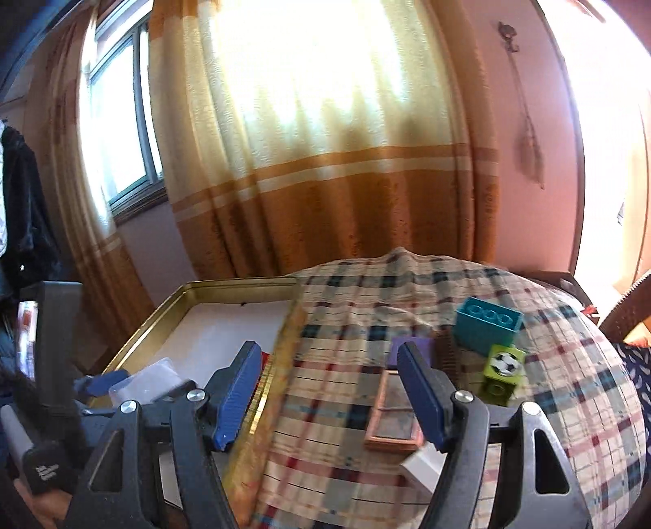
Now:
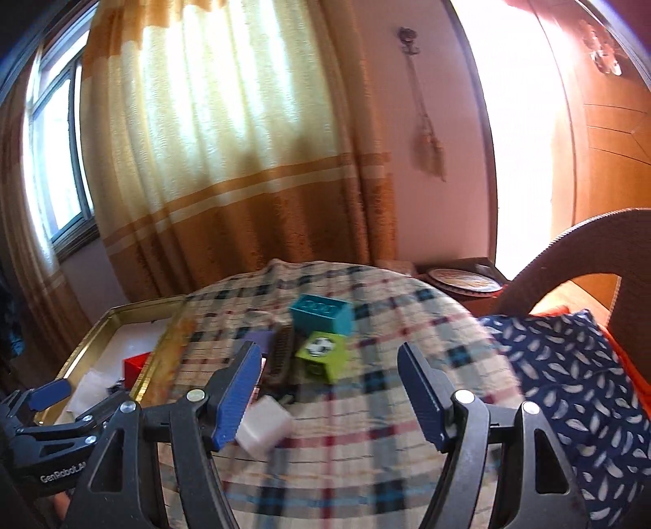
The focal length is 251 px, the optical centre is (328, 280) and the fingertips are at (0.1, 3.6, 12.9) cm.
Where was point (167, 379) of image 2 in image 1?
[281, 387]
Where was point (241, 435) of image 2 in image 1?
[420, 471]
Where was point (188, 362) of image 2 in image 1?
[305, 365]
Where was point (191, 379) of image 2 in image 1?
[314, 390]
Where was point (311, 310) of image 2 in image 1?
[484, 318]
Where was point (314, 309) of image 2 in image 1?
[486, 316]
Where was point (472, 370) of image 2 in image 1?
[616, 394]
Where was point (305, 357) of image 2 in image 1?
[491, 375]
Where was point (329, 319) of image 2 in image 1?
[508, 331]
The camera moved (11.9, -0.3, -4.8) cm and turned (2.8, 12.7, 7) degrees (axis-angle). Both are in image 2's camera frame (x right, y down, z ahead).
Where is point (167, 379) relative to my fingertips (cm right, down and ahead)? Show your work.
Same point in image 1: (281, 387)
Lens distortion: too large to triangulate
Estimated depth ≈ 24.3 cm
Right of the camera ≈ -19.6 cm
Down from the camera ≈ 12.1 cm
Offset = (right, down, depth) − fingertips = (-19.6, 12.1, 24.3) − (0.1, 3.6, 12.9) = (-19.7, 8.5, 11.4) cm
Between the fingers? no
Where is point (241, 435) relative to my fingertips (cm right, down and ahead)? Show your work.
Same point in image 1: (420, 471)
Lens distortion: too large to triangulate
Estimated depth ≈ 16.1 cm
Right of the camera ≈ -6.8 cm
Down from the camera ≈ 12.2 cm
Offset = (right, down, depth) − fingertips = (-6.8, 12.2, 16.1) − (0.1, 3.6, 12.9) = (-6.9, 8.6, 3.2) cm
Between the fingers? no
